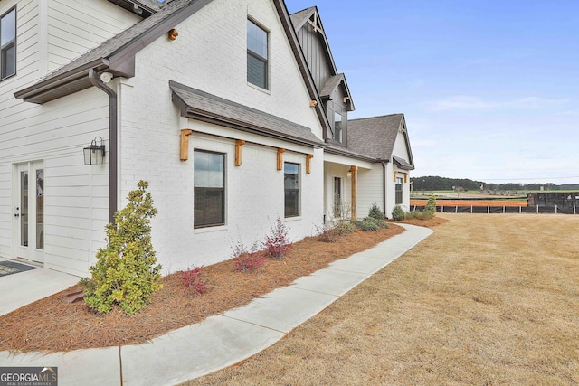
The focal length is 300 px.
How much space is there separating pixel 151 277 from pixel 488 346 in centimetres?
424

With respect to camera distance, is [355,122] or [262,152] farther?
[355,122]

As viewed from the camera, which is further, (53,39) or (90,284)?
(53,39)

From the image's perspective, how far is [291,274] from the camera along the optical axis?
621cm

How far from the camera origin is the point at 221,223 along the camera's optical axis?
6.95m

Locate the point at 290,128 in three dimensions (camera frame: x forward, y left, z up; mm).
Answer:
(9055, -41, 1950)

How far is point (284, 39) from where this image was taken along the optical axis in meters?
9.30

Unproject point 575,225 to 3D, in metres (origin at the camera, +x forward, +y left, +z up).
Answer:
(15.56, -14.94, -1.70)

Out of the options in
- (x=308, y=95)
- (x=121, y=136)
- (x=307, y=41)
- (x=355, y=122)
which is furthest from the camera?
(x=355, y=122)

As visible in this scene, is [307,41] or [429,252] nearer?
[429,252]

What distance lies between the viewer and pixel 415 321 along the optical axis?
400 centimetres

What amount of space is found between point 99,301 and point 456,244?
10.3 m

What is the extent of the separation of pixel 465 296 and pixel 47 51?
30.1 ft

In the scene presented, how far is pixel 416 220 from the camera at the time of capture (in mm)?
16906

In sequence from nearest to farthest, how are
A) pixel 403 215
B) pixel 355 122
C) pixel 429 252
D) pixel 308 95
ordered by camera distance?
pixel 429 252 → pixel 308 95 → pixel 403 215 → pixel 355 122

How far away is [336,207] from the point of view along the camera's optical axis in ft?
51.3

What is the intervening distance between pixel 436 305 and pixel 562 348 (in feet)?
4.90

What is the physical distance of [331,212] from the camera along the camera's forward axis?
15.7 metres

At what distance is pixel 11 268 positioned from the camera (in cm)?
625

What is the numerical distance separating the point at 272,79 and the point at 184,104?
4.00 meters

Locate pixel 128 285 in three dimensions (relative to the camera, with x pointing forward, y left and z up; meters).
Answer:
(3.80, 2.06, -1.18)

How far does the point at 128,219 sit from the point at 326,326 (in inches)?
117

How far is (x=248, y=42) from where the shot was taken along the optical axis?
314 inches
